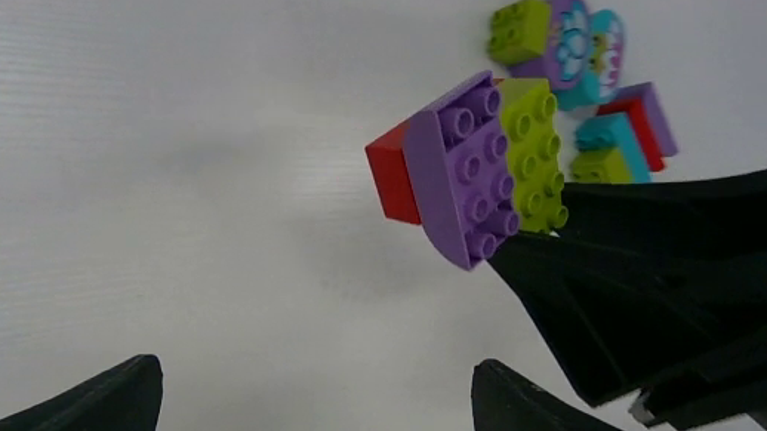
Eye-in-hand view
Which way could the lime green brick located at (521, 24) slide in the image and risk hitting the red lego located at (387, 154), left or right? left
If the red lego located at (387, 154) were pushed sideways until it fit snugly against the lime green brick located at (521, 24), which way would it travel in the photo, left or right? right
If depth keying removed only the more distant of the lime green brick located at (521, 24) and the red lego located at (387, 154), would the red lego located at (387, 154) disappear from the picture? no
With only the camera's flash lighting them and equally reflective surfaces, which should I tell someone will look dimmer, the lime green brick located at (521, 24) or the red lego located at (387, 154)? the lime green brick
